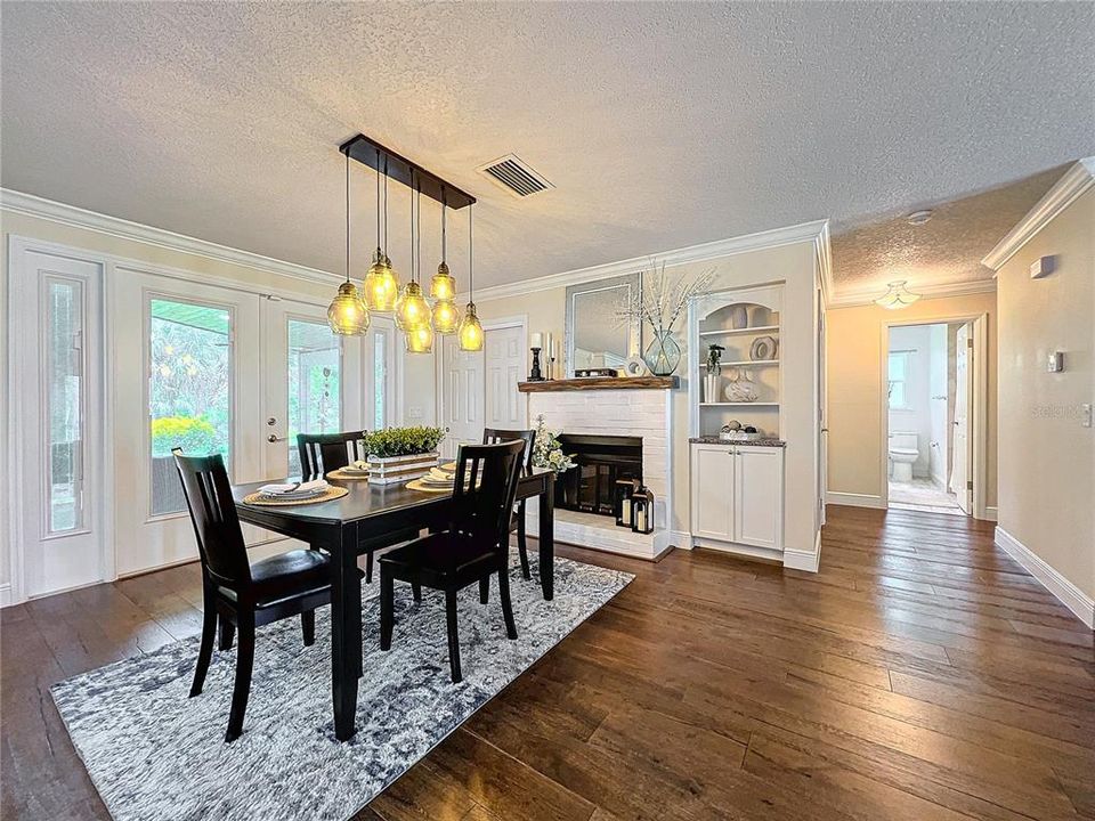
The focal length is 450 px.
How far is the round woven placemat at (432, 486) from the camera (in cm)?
228.5
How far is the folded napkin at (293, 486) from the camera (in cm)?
210.5
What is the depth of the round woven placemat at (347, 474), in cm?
259.9
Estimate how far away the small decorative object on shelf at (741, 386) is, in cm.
384.8
